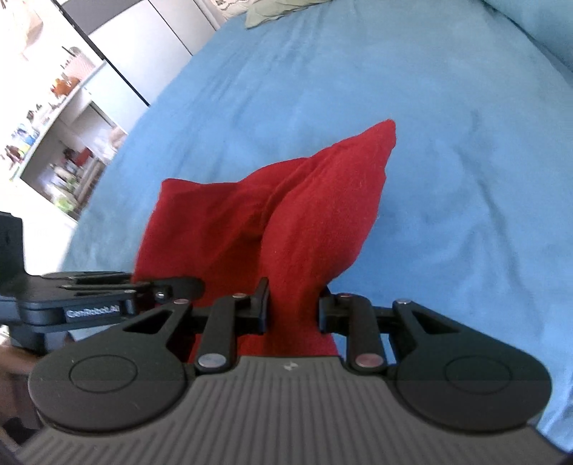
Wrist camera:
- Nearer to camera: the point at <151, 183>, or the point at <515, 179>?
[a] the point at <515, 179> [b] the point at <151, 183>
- [a] the point at <515, 179>
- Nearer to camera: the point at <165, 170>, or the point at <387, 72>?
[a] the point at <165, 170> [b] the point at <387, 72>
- [b] the point at <387, 72>
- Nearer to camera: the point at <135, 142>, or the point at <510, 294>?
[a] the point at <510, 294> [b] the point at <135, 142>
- [a] the point at <510, 294>
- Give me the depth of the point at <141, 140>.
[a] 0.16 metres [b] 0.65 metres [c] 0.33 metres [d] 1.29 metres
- [b] 0.65 metres
